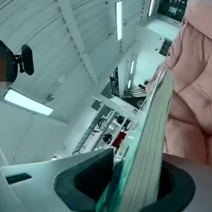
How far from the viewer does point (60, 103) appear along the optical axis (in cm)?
245.4

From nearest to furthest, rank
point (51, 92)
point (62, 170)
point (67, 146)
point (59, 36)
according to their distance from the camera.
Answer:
point (62, 170), point (59, 36), point (51, 92), point (67, 146)

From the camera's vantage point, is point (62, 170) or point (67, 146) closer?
point (62, 170)

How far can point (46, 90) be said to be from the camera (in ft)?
6.430

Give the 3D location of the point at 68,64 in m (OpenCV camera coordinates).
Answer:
(-0.842, -0.902, 2.037)

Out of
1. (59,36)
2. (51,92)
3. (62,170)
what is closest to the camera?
(62,170)

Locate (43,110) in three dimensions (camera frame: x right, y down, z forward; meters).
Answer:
(-1.196, 0.081, 1.776)

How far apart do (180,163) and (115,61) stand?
11.207ft

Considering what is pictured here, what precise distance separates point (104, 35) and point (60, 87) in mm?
1692

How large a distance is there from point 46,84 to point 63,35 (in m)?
1.002

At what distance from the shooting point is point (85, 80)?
9.018 ft

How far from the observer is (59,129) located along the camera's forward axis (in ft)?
9.477

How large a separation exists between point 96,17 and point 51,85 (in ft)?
5.778

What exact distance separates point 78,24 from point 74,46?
0.461m

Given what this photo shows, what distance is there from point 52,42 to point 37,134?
2105 millimetres

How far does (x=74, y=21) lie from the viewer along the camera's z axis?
1.502m

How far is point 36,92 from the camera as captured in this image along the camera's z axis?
180.7 centimetres

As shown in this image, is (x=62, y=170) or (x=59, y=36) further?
(x=59, y=36)

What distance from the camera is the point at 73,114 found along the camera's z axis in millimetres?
3095

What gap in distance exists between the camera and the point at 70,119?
3.094 m

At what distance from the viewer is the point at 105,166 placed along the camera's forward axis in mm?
91

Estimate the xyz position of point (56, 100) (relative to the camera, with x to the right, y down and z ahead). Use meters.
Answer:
(-1.199, -0.140, 2.304)

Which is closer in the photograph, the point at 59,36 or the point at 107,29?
the point at 59,36
